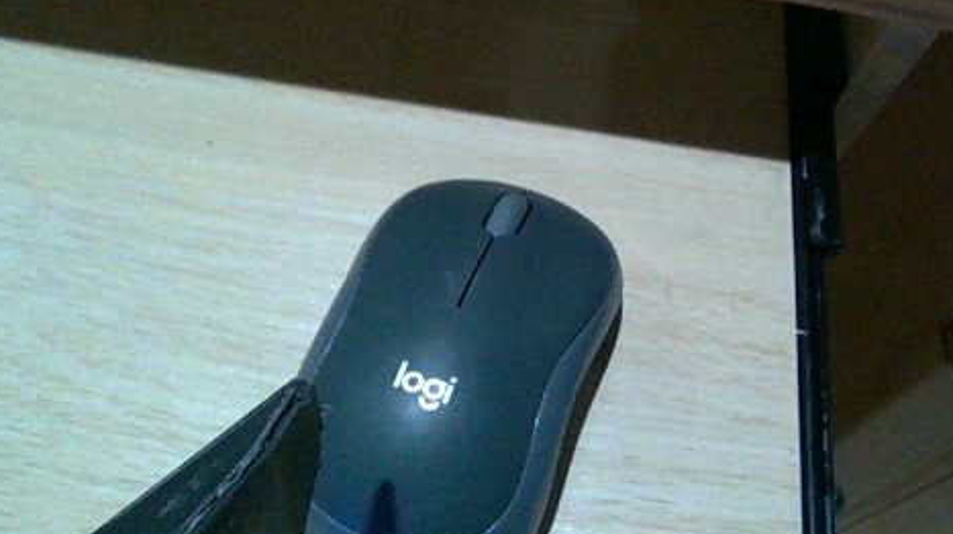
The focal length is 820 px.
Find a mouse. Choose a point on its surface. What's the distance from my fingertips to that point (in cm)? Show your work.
Where the fingertips would meet: at (639, 414), depth ≈ 10.0 cm
Mouse: at (478, 302), depth ≈ 17.0 cm
Ahead = object depth − fingertip depth = 17.0 − 10.0 = 7.0 cm
Right of the fingertips ≈ -2.8 cm
Down from the fingertips ≈ -0.8 cm
Total distance = √(ahead² + right² + down²) = √(7.0² + (-2.8)² + (-0.8)²) = 7.6 cm
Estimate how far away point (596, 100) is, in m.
0.238
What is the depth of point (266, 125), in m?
0.221
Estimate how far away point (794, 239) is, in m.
0.222
